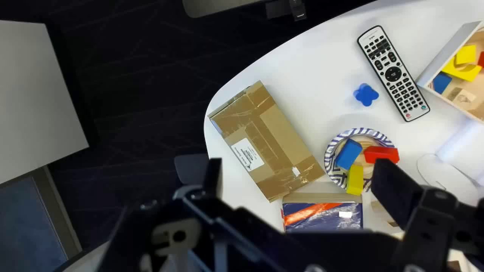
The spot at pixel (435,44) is 0.0 cm above the tabletop.
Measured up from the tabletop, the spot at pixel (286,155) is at 6.2 cm.
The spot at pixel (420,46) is 0.0 cm above the tabletop.
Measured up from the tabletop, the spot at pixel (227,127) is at 5.3 cm.
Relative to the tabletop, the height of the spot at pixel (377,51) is 2.2 cm.
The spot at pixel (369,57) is 2.1 cm above the tabletop.
